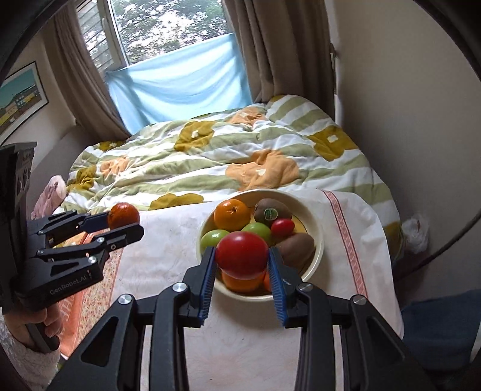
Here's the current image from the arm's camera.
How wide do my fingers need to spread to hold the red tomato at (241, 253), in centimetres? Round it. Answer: Around 3 centimetres, I'd say.
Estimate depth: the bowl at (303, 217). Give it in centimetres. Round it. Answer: I'd say 30 centimetres.
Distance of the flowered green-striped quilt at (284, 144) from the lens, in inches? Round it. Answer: The camera is 29 inches from the flowered green-striped quilt at (284, 144).
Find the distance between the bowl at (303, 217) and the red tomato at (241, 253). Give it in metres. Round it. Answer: Looks like 0.22 metres.
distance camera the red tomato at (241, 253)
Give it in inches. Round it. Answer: It's 4 inches away.
